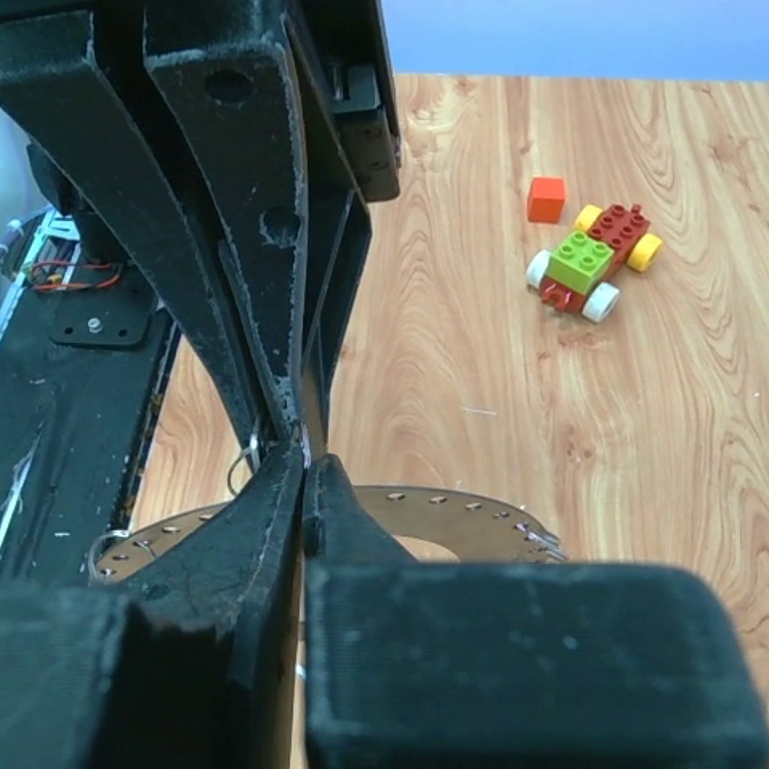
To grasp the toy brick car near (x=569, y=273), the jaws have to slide right.
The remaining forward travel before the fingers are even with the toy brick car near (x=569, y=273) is 275 millimeters.
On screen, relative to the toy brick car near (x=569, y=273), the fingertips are lower.
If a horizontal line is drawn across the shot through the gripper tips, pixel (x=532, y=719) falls below it.
